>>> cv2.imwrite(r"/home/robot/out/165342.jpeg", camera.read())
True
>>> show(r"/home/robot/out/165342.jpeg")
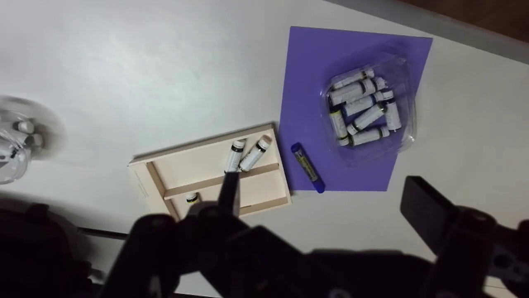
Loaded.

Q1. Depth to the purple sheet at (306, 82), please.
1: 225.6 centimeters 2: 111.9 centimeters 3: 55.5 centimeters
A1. 3

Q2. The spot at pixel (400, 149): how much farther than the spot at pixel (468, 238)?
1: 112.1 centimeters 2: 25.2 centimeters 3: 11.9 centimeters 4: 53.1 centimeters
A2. 4

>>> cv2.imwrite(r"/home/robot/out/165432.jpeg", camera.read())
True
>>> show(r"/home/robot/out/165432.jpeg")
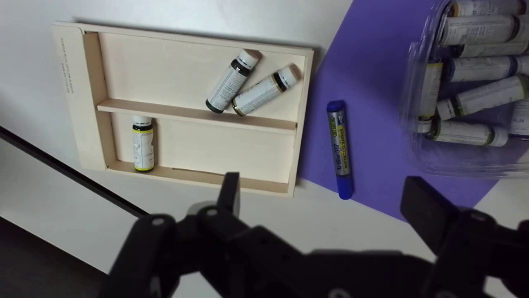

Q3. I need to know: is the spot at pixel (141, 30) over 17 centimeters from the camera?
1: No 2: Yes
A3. 2

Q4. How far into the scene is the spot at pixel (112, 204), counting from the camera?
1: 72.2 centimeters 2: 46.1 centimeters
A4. 2

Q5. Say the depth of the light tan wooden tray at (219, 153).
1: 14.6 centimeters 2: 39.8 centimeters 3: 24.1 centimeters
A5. 2

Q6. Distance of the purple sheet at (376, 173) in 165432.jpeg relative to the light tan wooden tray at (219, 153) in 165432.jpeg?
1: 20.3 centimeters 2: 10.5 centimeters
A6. 1

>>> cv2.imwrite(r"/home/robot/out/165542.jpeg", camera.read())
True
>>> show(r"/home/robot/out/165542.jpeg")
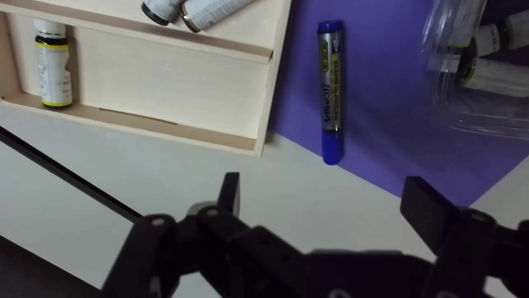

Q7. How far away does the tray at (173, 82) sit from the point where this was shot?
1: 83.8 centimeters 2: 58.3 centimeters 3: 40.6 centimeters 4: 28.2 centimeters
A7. 4

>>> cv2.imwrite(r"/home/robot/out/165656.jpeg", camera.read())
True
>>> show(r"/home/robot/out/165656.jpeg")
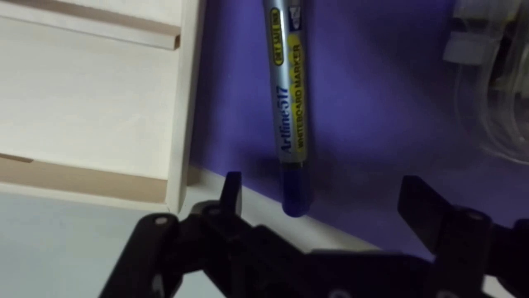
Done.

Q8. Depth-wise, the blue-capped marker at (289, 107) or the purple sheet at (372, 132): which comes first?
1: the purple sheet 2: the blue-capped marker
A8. 2

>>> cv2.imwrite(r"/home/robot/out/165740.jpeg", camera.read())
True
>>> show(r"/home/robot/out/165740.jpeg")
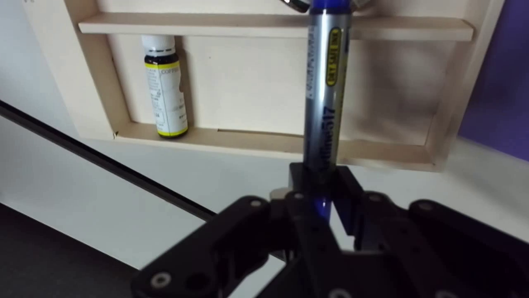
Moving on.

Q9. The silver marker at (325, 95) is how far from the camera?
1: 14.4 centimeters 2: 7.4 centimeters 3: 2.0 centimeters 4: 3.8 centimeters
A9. 1

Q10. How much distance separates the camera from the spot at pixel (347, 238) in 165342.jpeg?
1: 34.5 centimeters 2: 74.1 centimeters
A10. 2

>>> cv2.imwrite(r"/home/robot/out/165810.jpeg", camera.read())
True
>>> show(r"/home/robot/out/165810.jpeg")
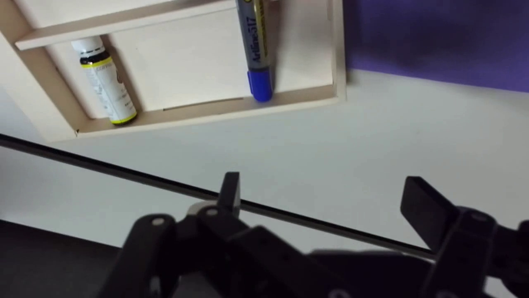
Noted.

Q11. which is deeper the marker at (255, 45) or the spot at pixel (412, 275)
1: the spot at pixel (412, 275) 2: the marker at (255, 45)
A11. 2

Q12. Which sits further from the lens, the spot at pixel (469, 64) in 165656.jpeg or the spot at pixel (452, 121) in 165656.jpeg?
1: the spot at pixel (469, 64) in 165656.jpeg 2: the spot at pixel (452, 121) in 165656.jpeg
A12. 2

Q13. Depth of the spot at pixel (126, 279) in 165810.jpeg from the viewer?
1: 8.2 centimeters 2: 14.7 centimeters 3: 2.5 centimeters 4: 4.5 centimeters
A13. 1

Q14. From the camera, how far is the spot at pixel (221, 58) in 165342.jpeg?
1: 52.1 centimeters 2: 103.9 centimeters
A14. 1

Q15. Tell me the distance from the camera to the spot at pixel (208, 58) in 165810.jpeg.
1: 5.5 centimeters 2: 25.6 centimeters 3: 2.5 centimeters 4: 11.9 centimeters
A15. 2

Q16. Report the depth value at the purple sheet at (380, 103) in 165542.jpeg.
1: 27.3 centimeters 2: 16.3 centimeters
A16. 1

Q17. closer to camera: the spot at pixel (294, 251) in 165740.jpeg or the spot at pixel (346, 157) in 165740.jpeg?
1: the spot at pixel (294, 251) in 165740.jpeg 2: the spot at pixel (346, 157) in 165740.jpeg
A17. 1

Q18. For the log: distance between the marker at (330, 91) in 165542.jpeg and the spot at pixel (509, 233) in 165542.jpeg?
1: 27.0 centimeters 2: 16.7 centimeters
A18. 2

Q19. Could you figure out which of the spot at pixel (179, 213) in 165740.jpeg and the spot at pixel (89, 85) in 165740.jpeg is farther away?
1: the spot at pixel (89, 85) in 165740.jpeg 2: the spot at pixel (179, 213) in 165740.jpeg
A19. 2

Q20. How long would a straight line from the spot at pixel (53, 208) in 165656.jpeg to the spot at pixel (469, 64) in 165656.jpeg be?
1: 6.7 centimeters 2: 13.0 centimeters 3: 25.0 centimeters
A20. 3

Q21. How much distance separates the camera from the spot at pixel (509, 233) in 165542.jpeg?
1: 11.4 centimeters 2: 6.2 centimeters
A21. 1

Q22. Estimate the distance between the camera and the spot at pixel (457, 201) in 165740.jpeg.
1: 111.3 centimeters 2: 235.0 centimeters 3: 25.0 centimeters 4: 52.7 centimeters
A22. 3

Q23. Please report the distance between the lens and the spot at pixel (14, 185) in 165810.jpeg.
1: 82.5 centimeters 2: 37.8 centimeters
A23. 2

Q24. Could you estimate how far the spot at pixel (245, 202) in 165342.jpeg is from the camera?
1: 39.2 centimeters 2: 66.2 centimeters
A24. 2

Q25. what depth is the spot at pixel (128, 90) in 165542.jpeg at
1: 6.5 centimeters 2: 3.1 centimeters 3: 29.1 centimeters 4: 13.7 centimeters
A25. 3

